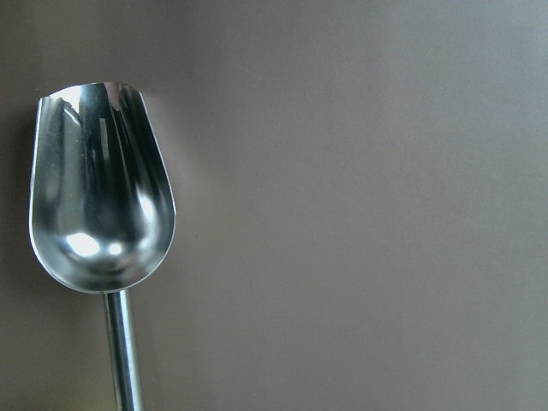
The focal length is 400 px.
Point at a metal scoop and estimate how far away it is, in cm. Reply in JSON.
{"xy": [102, 187], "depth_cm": 28.1}
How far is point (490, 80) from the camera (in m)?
0.310
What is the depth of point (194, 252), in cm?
31.5
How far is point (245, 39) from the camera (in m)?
0.291
